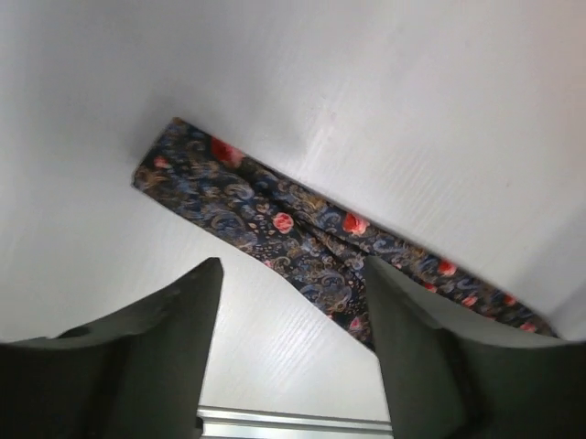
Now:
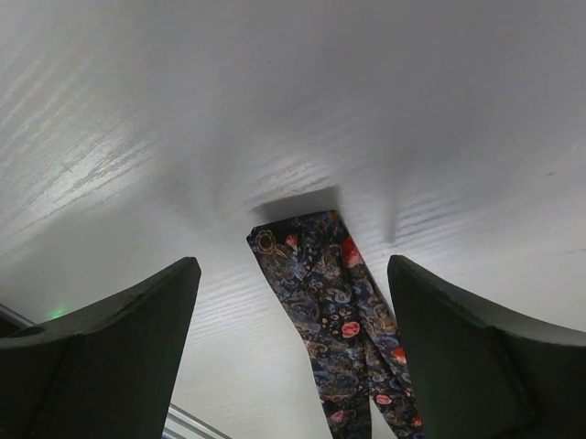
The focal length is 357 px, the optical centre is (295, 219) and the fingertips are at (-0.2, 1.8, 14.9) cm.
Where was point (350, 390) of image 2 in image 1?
[344, 291]
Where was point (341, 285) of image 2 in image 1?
[229, 177]
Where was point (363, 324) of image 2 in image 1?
[296, 215]
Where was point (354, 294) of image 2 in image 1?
[262, 188]
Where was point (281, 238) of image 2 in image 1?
[151, 165]
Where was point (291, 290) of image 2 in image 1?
[198, 209]
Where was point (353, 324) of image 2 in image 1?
[281, 215]
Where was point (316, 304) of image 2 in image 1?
[231, 212]
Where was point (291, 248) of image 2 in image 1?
[163, 168]
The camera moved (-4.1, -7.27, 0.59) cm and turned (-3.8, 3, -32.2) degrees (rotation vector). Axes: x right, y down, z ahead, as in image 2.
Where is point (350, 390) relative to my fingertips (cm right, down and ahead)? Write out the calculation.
In image 1: (344, 291)
Lens distortion: small
Corrected for the turn = (344, 291) rotated by (3.8, -3, 32.2) degrees = (287, 277)
Shift in y = 277 - 390 = -113 px
Pixels from centre = 277 - 219 = 58 px
Depth = (focal length × move down - pixels from centre × move ahead) / shift = (357 × (-7.27) - 58 × 0.59) / (-113) = (-2595.39 - 34.22) / (-113) = -2629.61 / (-113) = 23.3 cm
Right of the camera ≈ 3.7 cm
Down from the camera ≈ 11.3 cm
From the fingertips = (right, down, depth) - fingertips = (3.7, 11.3, 23.3) - (-0.2, 1.8, 14.9) = (3.9, 9.5, 8.4) cm
Between the fingers? no
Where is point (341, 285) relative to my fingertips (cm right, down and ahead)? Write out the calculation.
In image 1: (229, 177)
Lens distortion: small
Corrected for the turn = (229, 177) rotated by (3.8, -3, 32.2) degrees = (249, 119)
Shift in y = 119 - 285 = -166 px
Pixels from centre = 119 - 219 = -100 px
Depth = (focal length × move down - pixels from centre × move ahead) / shift = (357 × (-7.27) - (-100) × 0.59) / (-166) = (-2595.39 - (-59)) / (-166) = -2536.39 / (-166) = 15.3 cm
Right of the camera = (x - centre x) × depth / focal length = (341 - 295) × 15.3 / 357 = 2.0 cm
Down from the camera = (y - centre y) × depth / focal length = (285 - 219) × 15.3 / 357 = 2.8 cm
From the fingertips = (right, down, depth) - fingertips = (2.0, 2.8, 15.3) - (-0.2, 1.8, 14.9) = (2.2, 1.0, 0.4) cm
Between the fingers? maybe
